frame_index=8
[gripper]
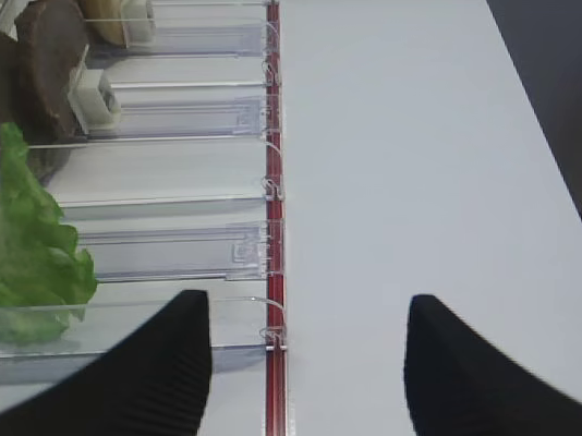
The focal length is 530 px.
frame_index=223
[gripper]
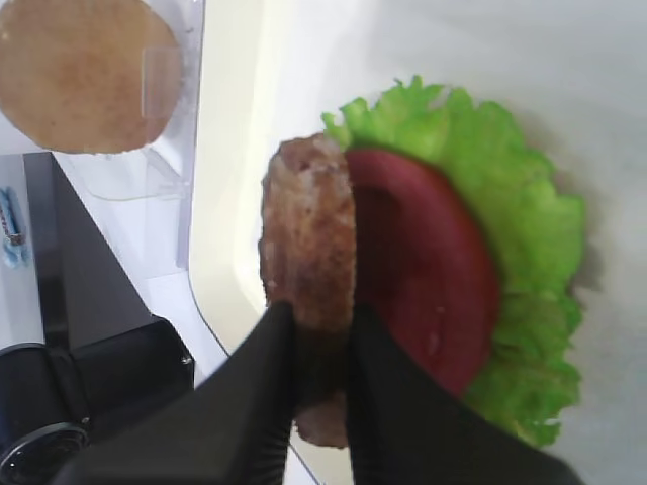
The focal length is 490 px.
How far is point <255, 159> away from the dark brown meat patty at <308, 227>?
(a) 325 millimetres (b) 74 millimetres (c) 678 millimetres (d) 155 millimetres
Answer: (d) 155 millimetres
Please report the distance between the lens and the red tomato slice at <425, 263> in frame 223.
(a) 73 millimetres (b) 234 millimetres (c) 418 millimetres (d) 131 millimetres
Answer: (d) 131 millimetres
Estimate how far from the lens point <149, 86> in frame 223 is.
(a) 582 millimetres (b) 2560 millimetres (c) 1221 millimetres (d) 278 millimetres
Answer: (d) 278 millimetres
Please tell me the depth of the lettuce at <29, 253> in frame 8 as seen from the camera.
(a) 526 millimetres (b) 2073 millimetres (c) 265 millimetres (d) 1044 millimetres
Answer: (c) 265 millimetres
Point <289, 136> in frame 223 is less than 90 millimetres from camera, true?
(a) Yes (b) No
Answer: (b) No
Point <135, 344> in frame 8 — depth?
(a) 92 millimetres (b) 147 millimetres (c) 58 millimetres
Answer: (a) 92 millimetres
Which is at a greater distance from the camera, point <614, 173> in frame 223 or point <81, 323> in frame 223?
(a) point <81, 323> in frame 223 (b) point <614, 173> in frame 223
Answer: (a) point <81, 323> in frame 223
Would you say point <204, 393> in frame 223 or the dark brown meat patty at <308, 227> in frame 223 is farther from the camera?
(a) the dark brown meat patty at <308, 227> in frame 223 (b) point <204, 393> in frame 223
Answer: (a) the dark brown meat patty at <308, 227> in frame 223
